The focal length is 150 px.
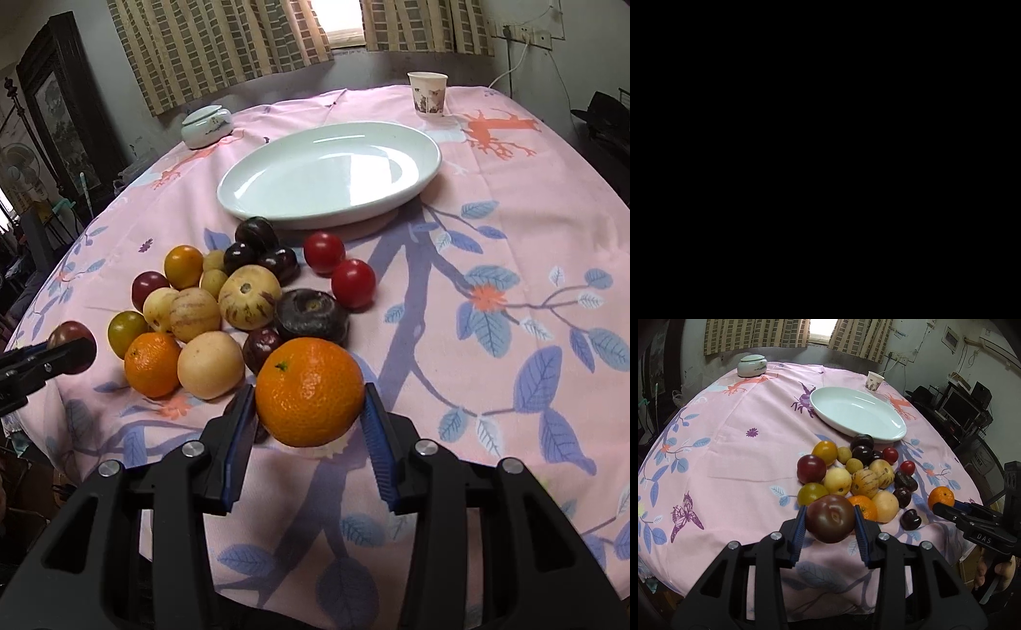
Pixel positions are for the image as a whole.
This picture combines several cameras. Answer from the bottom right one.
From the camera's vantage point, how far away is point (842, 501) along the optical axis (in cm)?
10.8

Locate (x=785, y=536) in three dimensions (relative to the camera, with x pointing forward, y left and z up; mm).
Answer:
(79, 26, -39)

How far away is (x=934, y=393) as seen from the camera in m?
1.107

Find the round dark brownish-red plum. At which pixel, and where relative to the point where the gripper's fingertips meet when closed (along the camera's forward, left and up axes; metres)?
[830, 518], offset (-0.034, -0.001, 0.002)

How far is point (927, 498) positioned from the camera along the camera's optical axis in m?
0.239

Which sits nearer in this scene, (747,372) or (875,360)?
(747,372)

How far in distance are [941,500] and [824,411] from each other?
0.977 ft

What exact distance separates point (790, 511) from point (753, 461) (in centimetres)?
9.9

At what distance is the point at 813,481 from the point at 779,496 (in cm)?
5.0

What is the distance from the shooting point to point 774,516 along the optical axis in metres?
0.164

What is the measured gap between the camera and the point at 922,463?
0.306 metres

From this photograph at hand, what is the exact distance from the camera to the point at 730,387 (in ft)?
1.187

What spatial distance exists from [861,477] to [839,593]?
14.1 cm

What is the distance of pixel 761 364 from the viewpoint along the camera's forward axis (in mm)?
436

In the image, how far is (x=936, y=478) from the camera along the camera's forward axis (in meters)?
0.281

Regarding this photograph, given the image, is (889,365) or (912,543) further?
(889,365)

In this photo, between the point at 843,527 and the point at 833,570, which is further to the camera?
the point at 833,570

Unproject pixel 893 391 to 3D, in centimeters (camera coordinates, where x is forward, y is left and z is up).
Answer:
(62.5, -32.8, 40.9)
